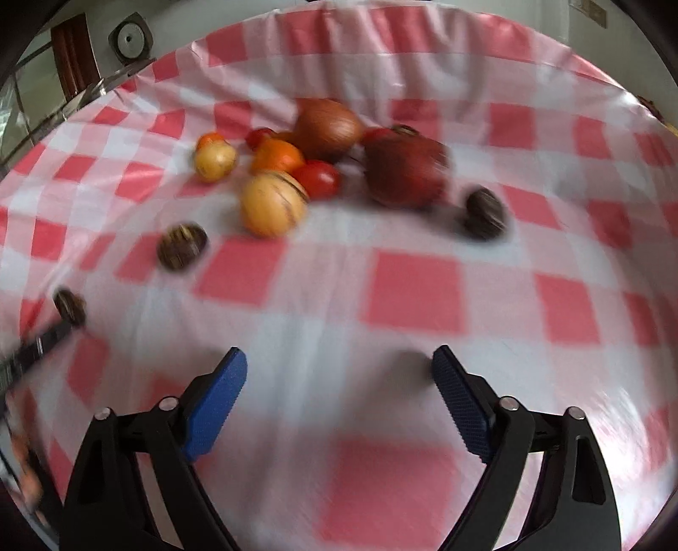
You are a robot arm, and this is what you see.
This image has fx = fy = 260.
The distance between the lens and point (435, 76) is 7.5 inches.
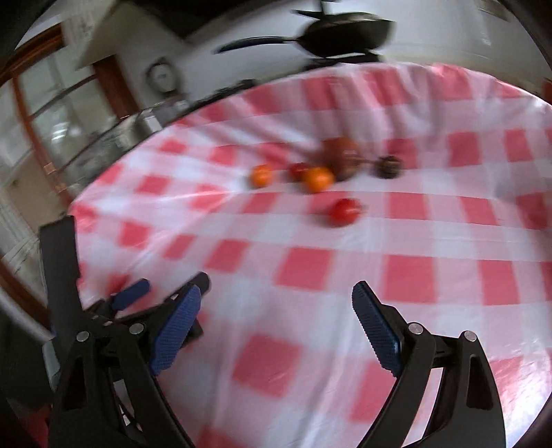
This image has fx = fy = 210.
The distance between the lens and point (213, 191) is 15.0 inches.
